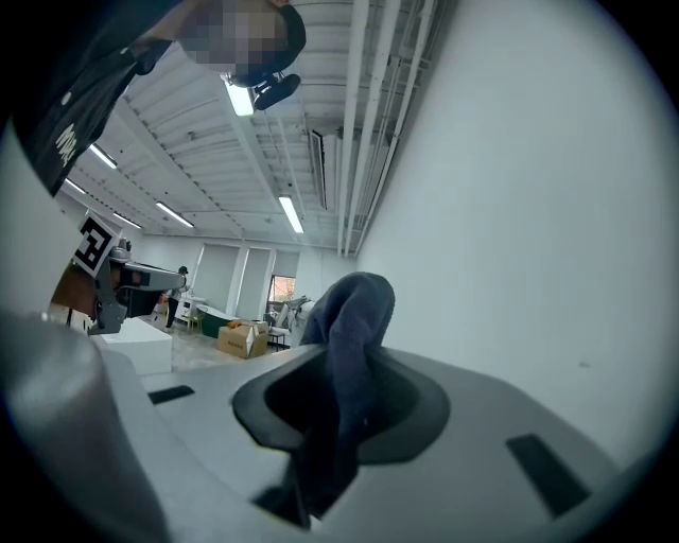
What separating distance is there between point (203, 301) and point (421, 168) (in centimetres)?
526.6

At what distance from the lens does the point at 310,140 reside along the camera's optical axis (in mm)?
1432

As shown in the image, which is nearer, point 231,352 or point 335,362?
point 335,362

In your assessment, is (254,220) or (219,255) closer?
(254,220)

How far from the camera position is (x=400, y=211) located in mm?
1171

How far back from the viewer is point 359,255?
3519mm

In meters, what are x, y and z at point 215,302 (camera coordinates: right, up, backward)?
(-3.477, -0.907, -3.534)

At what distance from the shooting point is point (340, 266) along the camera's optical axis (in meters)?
4.06

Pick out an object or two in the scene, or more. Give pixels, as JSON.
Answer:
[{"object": "cloth", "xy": [350, 319]}]

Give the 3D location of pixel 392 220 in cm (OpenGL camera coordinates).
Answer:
(41.1, 43.9, -137.4)

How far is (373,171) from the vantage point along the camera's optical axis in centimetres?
154.6

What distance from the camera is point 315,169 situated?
1718 mm

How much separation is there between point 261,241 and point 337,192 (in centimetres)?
299.7

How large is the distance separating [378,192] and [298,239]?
8.594 feet

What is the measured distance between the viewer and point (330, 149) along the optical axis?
1365 mm

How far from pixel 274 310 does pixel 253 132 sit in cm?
364.4

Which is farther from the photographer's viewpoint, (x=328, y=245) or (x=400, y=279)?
(x=328, y=245)

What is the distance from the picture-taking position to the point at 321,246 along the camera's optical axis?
4.14 metres
